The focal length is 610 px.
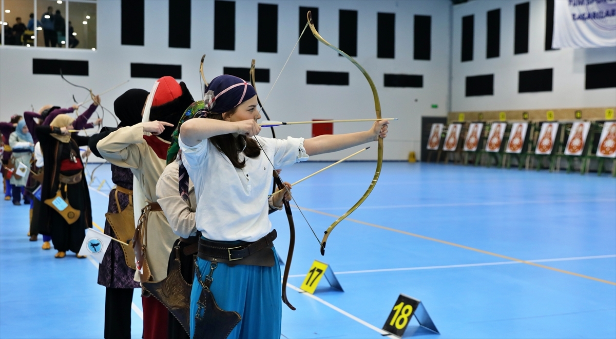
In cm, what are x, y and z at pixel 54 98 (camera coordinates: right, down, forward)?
(-745, -208, 1808)

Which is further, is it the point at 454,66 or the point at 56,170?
the point at 454,66

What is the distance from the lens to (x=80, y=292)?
4.43 meters

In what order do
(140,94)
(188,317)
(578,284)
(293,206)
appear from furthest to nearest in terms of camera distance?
(293,206) > (578,284) > (140,94) > (188,317)

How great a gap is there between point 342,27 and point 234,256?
1967cm

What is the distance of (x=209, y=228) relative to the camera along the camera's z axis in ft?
6.39

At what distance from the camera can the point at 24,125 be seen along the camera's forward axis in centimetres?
954

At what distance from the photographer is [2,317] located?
12.5 feet

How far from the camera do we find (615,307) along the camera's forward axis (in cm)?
396

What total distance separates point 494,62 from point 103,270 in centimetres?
1910

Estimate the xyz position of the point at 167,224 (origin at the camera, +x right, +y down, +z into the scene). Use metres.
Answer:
(-0.58, 0.23, 2.53)

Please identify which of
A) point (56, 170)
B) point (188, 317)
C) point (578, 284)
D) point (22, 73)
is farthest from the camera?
point (22, 73)

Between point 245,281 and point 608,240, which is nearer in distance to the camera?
point 245,281

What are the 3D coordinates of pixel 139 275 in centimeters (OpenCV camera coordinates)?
(-72, 45, 262)

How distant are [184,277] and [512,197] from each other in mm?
8920

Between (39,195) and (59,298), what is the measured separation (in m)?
2.20

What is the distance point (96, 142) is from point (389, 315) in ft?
6.26

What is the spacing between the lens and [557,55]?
1770 cm

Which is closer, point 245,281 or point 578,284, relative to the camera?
point 245,281

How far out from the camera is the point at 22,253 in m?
5.88

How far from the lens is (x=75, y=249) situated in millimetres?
5680

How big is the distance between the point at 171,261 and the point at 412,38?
20.6 meters

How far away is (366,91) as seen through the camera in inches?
843
